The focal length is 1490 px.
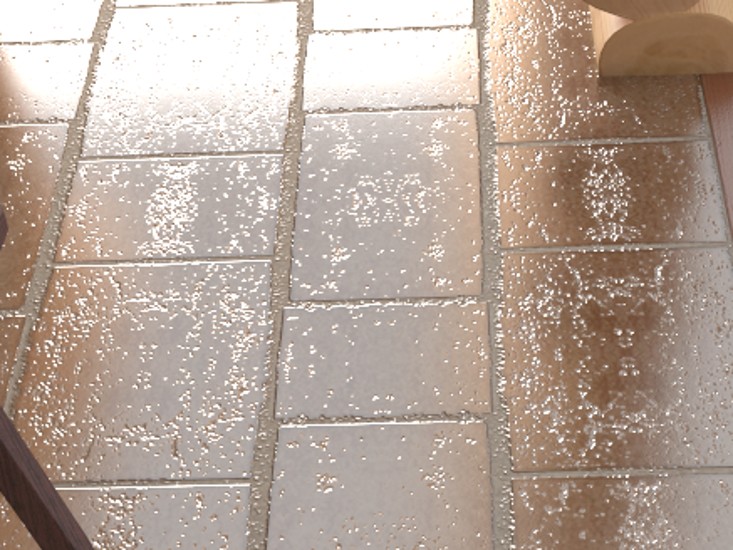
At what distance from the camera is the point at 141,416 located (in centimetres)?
247

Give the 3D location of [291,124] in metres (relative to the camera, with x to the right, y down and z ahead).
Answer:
(-0.15, -0.30, 3.00)

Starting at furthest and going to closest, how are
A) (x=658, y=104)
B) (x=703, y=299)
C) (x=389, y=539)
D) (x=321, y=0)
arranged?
(x=321, y=0) → (x=658, y=104) → (x=703, y=299) → (x=389, y=539)

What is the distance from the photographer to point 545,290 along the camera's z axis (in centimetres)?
261

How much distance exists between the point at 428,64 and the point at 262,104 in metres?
0.36

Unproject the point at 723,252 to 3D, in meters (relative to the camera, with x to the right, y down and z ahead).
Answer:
(0.64, -0.04, 2.65)

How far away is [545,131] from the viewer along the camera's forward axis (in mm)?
2935

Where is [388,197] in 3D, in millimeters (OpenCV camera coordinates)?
(42, -145, 2826)

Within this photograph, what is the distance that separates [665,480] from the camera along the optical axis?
2292 millimetres

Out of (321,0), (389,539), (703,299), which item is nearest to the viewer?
(389,539)

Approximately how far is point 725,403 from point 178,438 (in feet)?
2.93

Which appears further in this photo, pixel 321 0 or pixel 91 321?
pixel 321 0

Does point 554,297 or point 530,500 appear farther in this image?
point 554,297

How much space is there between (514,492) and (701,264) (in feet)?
2.01

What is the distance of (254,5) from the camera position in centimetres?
332

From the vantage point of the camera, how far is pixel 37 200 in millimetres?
2888

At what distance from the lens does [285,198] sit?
284cm

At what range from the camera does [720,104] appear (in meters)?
2.96

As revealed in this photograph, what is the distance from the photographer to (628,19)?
9.76 feet

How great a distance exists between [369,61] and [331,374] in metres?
0.88

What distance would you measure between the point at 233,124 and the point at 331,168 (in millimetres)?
249

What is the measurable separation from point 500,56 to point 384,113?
0.97ft

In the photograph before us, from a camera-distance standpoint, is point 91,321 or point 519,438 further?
point 91,321
